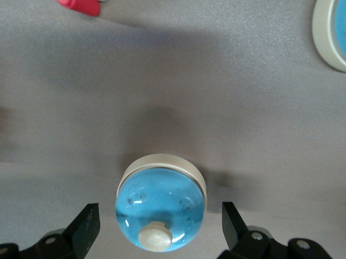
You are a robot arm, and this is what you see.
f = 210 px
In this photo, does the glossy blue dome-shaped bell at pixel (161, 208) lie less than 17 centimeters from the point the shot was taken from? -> Yes.
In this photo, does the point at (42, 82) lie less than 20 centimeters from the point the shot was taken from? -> Yes.
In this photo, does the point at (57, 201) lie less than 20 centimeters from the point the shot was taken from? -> Yes.
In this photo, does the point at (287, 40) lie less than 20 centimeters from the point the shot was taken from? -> Yes.
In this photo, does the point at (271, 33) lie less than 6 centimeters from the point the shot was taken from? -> No.
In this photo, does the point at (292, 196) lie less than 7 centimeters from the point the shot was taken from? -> No.
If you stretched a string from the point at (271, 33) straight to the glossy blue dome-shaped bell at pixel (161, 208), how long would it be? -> About 11.6 centimeters.
